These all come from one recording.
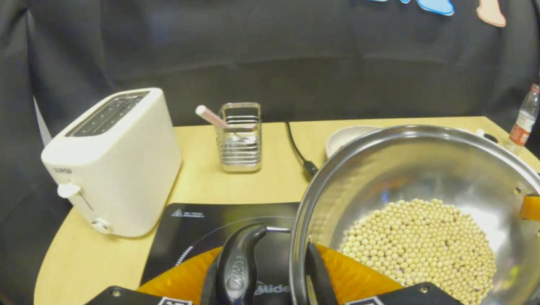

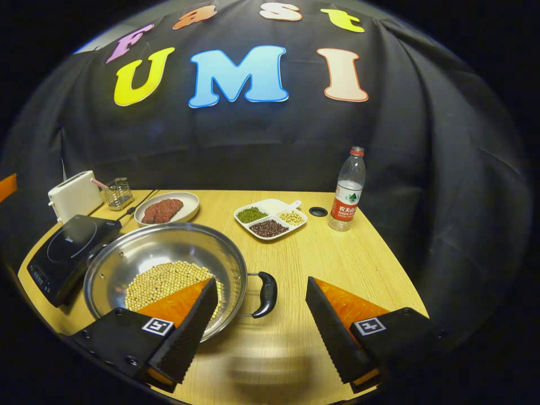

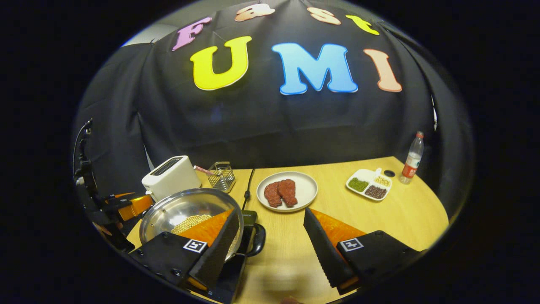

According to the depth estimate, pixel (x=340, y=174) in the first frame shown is 7.2 inches from the camera.
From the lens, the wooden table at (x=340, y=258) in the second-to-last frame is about 13.3 inches away.
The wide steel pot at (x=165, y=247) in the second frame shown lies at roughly 12.0 inches from the camera.
